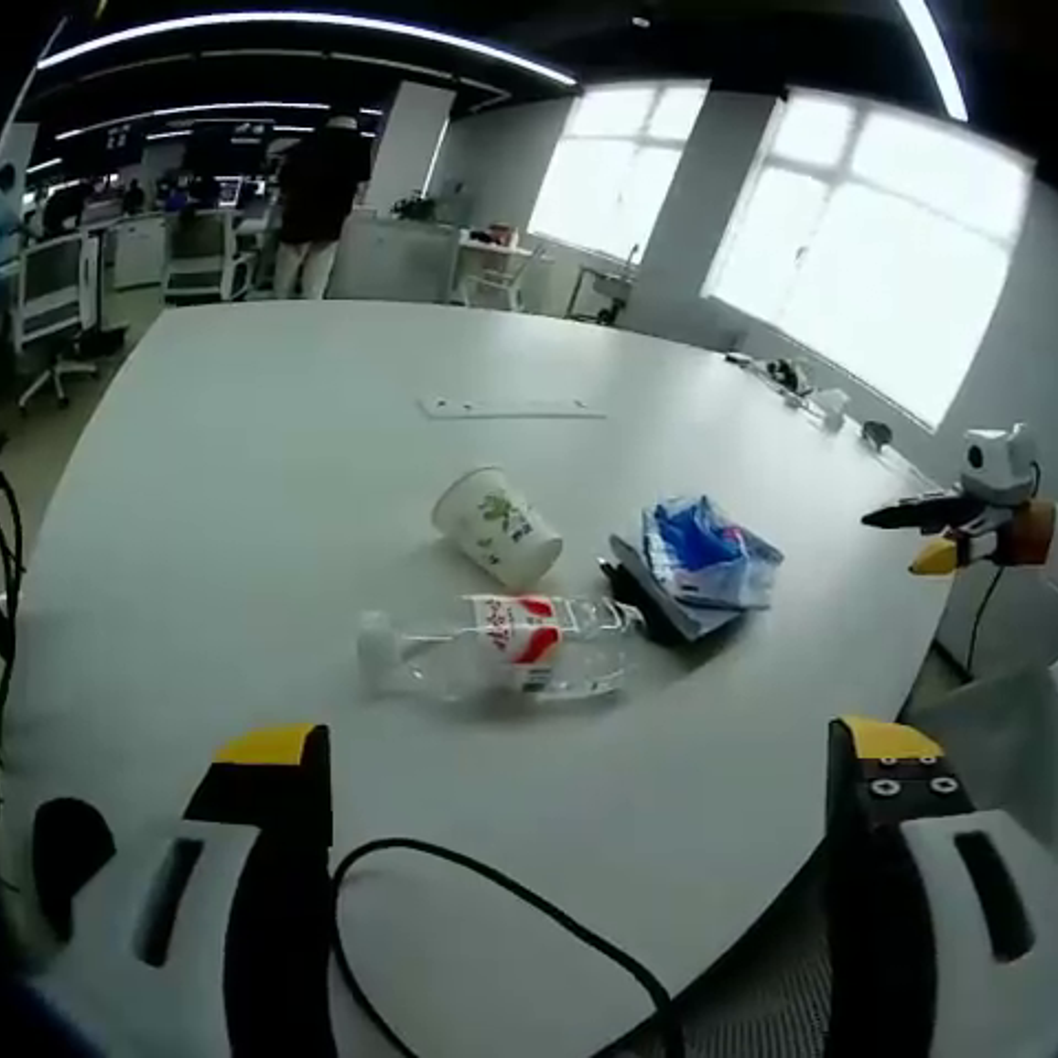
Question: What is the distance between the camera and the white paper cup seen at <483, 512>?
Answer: 13.0 inches.

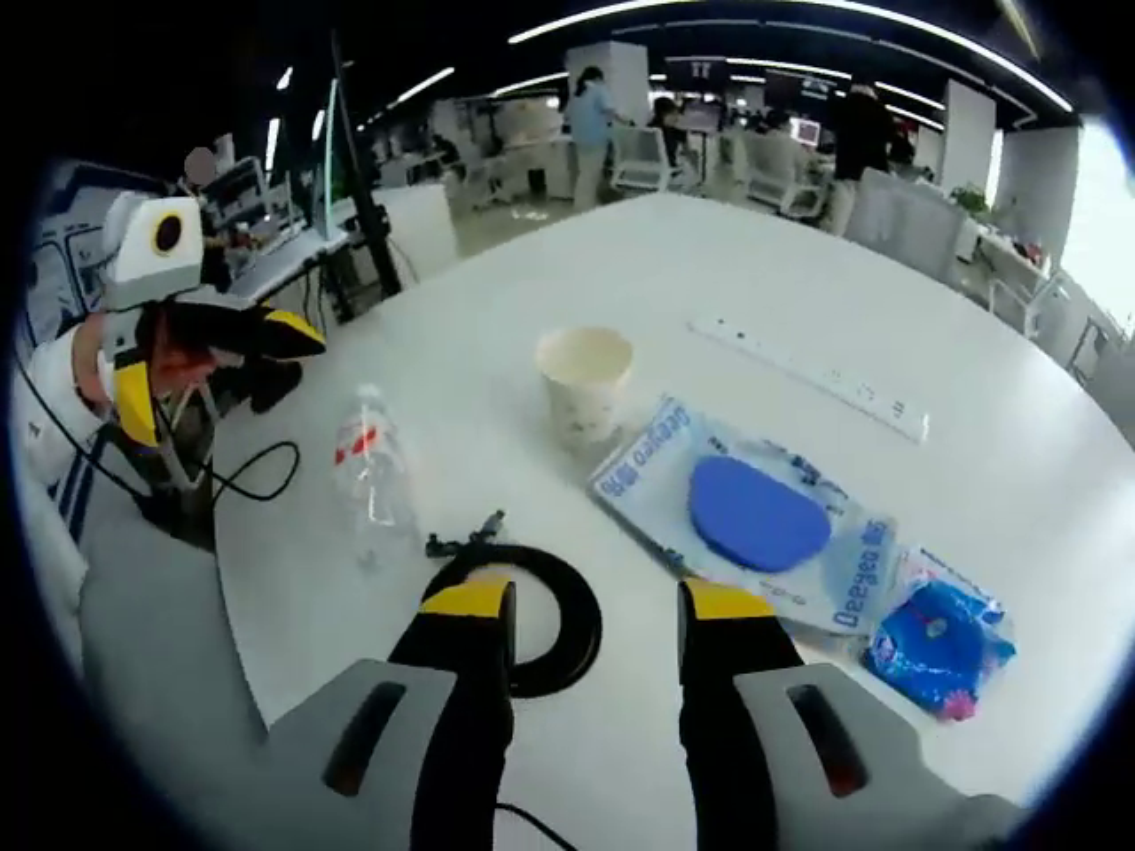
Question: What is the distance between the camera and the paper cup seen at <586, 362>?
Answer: 10.7 inches.

